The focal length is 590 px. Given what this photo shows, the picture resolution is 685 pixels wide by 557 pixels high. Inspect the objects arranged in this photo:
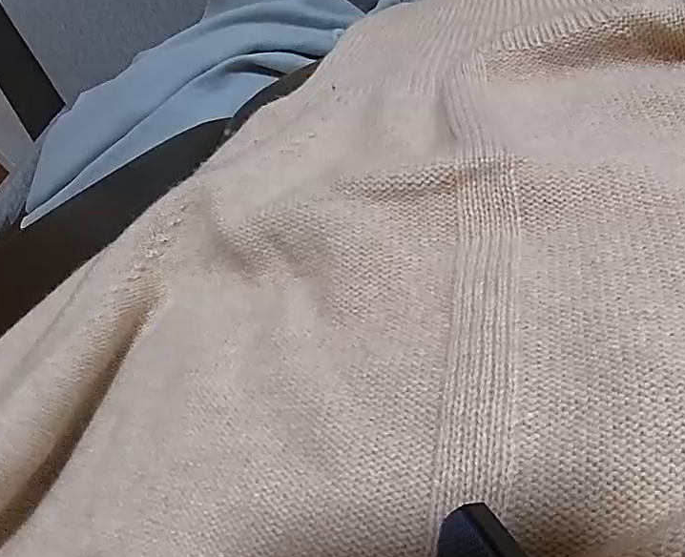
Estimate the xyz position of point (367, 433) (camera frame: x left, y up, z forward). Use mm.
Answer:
(-7, -39, 147)

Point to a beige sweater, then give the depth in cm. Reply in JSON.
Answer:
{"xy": [433, 336], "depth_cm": 15.9}

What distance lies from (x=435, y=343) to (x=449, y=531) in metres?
0.059

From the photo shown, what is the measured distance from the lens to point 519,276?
16.0 cm

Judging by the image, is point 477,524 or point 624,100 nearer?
point 477,524

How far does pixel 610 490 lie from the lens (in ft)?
0.356

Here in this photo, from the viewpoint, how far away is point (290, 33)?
26.16 inches

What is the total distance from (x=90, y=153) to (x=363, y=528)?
2.435 feet

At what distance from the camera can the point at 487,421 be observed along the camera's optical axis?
0.442 feet

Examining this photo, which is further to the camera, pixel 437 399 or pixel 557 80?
pixel 557 80

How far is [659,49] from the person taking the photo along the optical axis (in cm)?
19.4

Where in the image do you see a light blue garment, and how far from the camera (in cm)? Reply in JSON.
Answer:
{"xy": [195, 69], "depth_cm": 68.9}

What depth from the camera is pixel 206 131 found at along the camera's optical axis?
1.277ft

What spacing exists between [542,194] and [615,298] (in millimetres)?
41

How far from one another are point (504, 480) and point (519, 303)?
50 mm

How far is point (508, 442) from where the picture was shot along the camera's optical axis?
0.128 metres

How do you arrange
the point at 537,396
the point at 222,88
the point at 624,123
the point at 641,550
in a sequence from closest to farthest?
the point at 641,550
the point at 537,396
the point at 624,123
the point at 222,88

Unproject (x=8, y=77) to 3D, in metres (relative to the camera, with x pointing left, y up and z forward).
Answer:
(0.658, 0.435, 1.018)

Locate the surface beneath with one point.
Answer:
(0, 319)

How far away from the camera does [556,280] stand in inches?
6.08
